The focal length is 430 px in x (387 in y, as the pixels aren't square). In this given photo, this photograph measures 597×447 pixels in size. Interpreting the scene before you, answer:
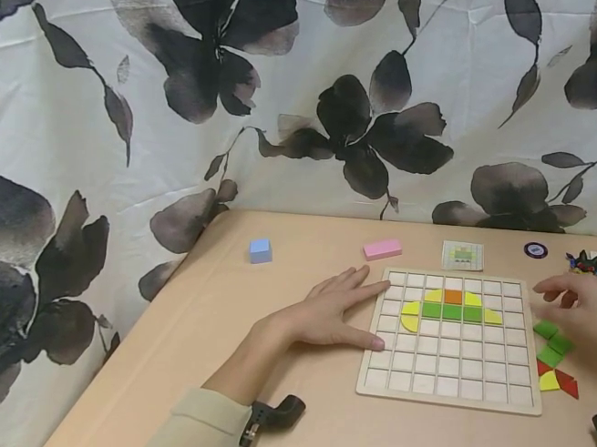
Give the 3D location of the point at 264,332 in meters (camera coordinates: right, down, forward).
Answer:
(-0.035, 0.141, 0.529)

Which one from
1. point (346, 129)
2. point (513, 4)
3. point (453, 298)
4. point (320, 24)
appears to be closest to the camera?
point (513, 4)

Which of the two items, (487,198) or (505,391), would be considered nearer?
(505,391)

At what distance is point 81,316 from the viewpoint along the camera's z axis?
1.919ft

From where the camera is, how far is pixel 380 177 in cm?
69.6

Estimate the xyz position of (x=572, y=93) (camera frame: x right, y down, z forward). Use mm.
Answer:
(370, -199, 507)

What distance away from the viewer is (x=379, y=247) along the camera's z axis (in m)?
0.708

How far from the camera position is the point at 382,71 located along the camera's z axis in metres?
0.582

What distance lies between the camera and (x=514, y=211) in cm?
66.6

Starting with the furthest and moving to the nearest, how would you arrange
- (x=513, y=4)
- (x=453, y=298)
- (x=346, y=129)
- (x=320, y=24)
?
1. (x=346, y=129)
2. (x=453, y=298)
3. (x=320, y=24)
4. (x=513, y=4)

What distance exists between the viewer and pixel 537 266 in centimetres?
62.0

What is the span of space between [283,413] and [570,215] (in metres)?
0.544

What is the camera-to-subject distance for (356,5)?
1.623 ft

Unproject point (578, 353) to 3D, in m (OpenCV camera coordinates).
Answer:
(0.363, 0.193, 0.498)

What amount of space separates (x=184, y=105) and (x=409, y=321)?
437 millimetres

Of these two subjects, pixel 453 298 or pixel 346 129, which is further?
pixel 346 129

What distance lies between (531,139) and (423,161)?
0.551ft

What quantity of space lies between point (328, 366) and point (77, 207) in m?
0.354

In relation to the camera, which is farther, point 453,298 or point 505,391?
point 453,298

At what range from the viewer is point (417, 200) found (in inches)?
28.26

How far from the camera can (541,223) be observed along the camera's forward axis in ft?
2.192

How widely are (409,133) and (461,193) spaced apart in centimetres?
15.9

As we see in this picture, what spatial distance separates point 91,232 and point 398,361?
410 millimetres
